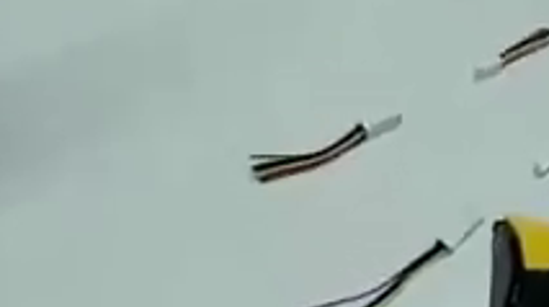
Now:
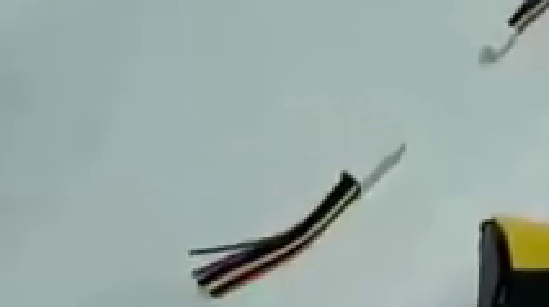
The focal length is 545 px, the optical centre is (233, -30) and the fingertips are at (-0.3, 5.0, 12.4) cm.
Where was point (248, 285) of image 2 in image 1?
[283, 179]
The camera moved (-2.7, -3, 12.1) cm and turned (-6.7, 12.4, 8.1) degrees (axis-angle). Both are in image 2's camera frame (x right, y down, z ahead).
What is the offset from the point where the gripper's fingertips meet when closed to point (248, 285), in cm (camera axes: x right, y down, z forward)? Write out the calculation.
In image 1: (283, 179)
Lens distortion: too large to triangulate
Depth ≈ 16.2 cm
Right of the camera ≈ 0.5 cm
Down from the camera ≈ 10.6 cm
Offset = (right, down, depth) − fingertips = (0.5, 10.6, 16.2) − (-0.3, 5.0, 12.4) = (0.8, 5.6, 3.8) cm
Between the fingers? no
